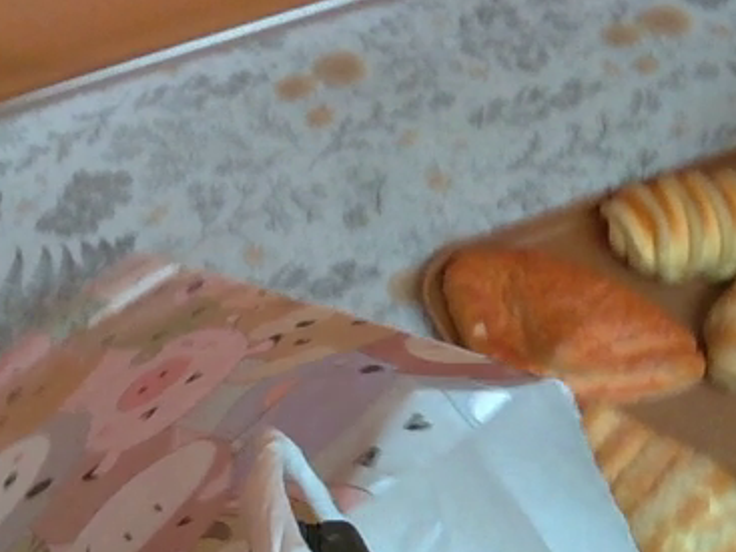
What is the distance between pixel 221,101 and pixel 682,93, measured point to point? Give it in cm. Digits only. 34.1
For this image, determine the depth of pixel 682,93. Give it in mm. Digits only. 596
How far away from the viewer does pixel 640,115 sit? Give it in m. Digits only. 0.583
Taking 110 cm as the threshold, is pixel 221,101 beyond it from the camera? no
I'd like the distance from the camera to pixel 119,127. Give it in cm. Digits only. 57.8
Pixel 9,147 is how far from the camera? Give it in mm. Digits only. 568
